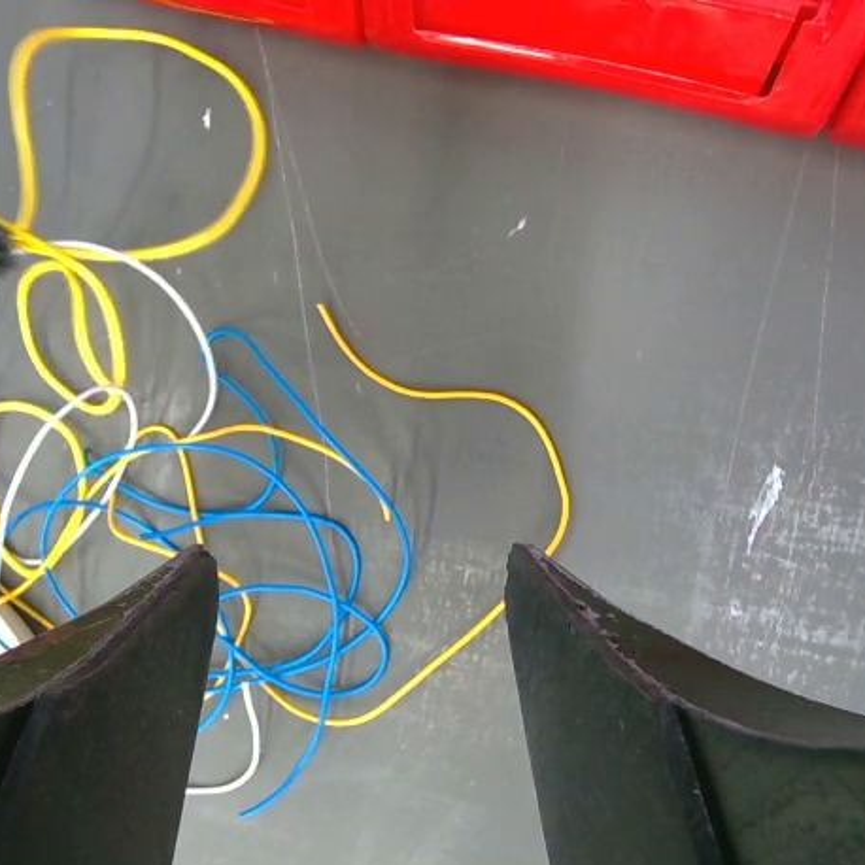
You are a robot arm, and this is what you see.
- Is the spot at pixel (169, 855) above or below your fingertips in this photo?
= below
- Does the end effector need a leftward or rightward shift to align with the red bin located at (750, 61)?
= right
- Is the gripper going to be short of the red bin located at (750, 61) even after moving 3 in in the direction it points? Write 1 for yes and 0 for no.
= 1
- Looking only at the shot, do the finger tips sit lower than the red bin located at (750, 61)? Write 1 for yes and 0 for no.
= 1
